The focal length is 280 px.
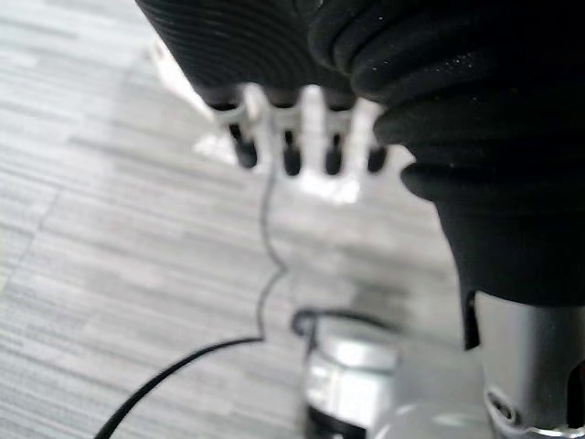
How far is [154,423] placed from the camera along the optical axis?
479 mm

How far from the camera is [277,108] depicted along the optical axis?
0.399 feet

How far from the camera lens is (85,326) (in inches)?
19.81

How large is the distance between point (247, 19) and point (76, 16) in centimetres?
99.3

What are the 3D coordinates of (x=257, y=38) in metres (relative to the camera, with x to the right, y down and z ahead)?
(-0.013, -0.056, 0.083)

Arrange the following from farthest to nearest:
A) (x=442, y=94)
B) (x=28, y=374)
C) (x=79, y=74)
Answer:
(x=79, y=74)
(x=28, y=374)
(x=442, y=94)

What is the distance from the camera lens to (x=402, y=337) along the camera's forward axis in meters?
0.525

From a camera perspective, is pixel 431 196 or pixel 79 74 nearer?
pixel 431 196

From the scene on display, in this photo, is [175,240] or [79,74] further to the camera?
[79,74]

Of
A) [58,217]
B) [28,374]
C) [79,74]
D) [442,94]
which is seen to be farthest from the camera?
[79,74]

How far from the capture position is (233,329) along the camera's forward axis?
0.521 metres

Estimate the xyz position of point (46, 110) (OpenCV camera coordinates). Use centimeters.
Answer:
(-58.5, -26.8, 63.1)

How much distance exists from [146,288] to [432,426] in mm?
521

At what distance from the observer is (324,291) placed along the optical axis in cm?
54.7

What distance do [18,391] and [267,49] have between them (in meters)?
0.693

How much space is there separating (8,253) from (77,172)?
200 mm

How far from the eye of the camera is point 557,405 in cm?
7.5

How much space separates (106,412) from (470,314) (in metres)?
0.614

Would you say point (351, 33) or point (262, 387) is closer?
point (351, 33)

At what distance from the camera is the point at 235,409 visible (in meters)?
0.488

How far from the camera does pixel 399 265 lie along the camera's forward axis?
563 millimetres

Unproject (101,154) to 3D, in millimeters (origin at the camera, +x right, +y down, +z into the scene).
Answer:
(-436, -159, 604)

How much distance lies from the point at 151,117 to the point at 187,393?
0.586 meters
